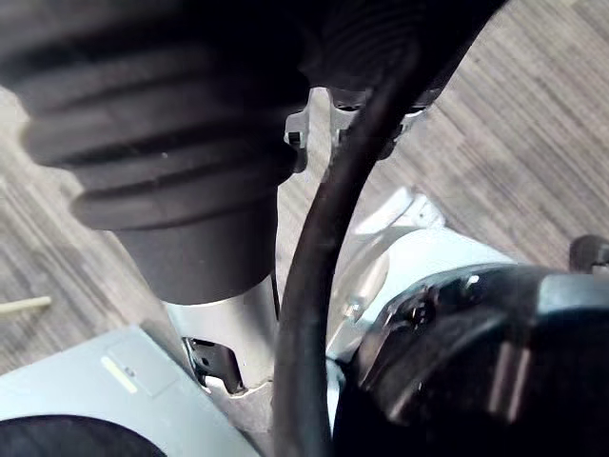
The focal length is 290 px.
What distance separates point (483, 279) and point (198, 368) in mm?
82

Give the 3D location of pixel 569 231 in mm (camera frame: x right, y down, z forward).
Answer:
(473, -13, 495)

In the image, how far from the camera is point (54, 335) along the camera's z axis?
781 mm

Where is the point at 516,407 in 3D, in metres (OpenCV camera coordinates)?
(0.054, 0.042, 0.070)

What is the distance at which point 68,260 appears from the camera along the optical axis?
75.2cm

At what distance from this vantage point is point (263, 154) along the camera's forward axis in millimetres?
56

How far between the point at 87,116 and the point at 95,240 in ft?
2.723

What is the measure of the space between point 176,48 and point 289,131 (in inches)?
3.81

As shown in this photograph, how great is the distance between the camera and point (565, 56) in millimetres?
480

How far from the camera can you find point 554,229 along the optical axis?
19.67 inches

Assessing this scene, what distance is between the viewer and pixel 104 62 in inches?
1.60

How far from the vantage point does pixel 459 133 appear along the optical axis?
0.523 metres

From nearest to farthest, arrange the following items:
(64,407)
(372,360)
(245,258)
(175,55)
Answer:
(175,55) < (245,258) < (372,360) < (64,407)

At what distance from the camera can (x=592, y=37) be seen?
469mm

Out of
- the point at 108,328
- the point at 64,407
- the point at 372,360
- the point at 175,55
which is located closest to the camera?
the point at 175,55

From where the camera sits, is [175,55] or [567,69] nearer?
[175,55]

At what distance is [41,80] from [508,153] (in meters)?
0.635

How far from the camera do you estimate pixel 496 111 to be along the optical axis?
50.8cm

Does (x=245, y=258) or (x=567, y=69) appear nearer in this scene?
(x=245, y=258)

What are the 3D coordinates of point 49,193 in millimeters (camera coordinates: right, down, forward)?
(-641, -118, 751)

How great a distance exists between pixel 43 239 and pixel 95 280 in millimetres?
194

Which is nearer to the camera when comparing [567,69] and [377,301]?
[377,301]

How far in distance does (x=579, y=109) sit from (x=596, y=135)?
5.3 cm
